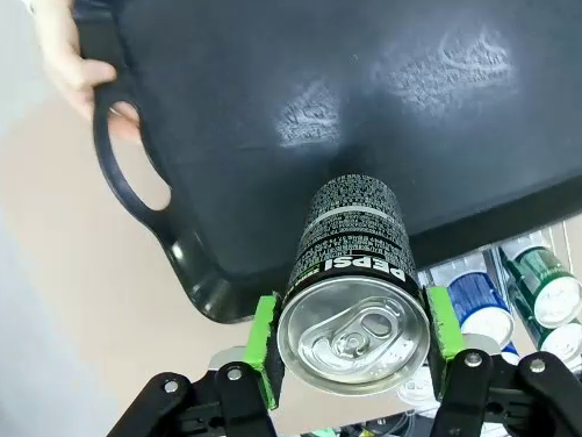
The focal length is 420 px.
Operator: Say the depth of the Pepsi can located at 351,252.
[A] 14.1 cm
[B] 32.8 cm
[C] 9.2 cm
[D] 21.5 cm
Robot: [A] 14.1 cm
Operator: Say the depth of the black tray located at 415,55.
[A] 4.8 cm
[B] 26.7 cm
[C] 8.6 cm
[D] 15.1 cm
Robot: [B] 26.7 cm
Operator: Say the depth of the point at 173,69.
[A] 19.3 cm
[B] 29.8 cm
Robot: [B] 29.8 cm
Operator: Say the depth of the point at 373,435.
[A] 123.7 cm
[B] 74.3 cm
Robot: [B] 74.3 cm
Operator: Say the depth of the point at 418,415.
[A] 72.4 cm
[B] 144.9 cm
Robot: [A] 72.4 cm
Operator: Say the depth of the point at 315,94.
[A] 13.3 cm
[B] 63.1 cm
[C] 28.9 cm
Robot: [C] 28.9 cm
